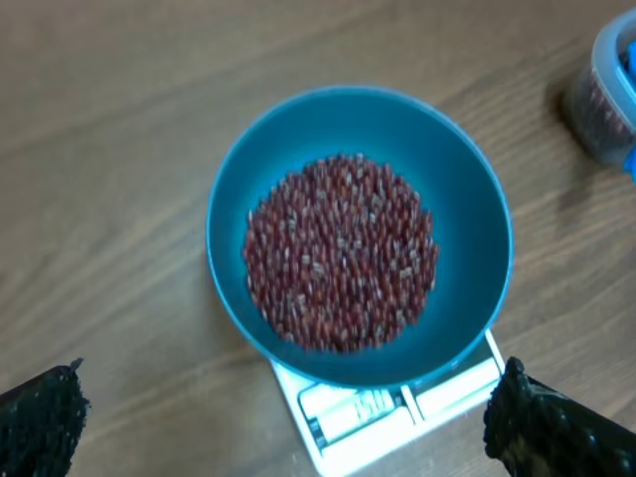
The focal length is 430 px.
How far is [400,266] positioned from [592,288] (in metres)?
0.190

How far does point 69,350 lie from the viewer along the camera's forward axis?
0.285 meters

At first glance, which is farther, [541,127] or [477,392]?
[541,127]

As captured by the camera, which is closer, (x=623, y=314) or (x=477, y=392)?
(x=477, y=392)

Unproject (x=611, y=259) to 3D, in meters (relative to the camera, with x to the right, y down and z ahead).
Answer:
(0.244, 0.017, 0.369)

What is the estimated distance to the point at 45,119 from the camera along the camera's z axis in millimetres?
319

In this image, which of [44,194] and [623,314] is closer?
[44,194]

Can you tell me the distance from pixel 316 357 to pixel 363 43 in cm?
27.5

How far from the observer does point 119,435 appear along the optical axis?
10.94 inches

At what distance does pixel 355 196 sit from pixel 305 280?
69 mm

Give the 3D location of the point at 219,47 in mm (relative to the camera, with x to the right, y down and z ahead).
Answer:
(-83, -161, 356)

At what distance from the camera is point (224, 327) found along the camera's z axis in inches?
12.02

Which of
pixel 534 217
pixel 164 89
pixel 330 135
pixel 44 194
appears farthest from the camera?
pixel 534 217

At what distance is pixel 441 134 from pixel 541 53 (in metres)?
0.223

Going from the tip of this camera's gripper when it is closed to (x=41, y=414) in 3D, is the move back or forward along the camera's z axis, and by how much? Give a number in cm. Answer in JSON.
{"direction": "back", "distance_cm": 1.7}

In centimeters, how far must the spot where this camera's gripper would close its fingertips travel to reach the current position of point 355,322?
17.0

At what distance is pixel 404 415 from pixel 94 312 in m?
0.227

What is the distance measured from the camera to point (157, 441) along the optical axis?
0.281 m

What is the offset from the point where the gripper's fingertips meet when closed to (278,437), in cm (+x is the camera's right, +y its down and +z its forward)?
(-2.1, 10.4, 19.9)

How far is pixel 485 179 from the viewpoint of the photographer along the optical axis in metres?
0.257

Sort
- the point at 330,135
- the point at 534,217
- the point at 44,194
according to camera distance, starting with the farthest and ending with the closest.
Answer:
the point at 534,217, the point at 44,194, the point at 330,135

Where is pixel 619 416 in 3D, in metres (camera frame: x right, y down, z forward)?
(0.230, 0.136, 0.338)

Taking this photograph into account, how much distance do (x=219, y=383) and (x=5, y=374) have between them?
14.3cm

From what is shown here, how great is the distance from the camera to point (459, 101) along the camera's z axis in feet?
1.249

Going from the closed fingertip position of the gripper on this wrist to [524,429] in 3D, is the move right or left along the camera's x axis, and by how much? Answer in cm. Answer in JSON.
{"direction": "right", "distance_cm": 4.7}

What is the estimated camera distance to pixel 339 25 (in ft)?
1.244

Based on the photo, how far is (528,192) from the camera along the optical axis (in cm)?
37.1
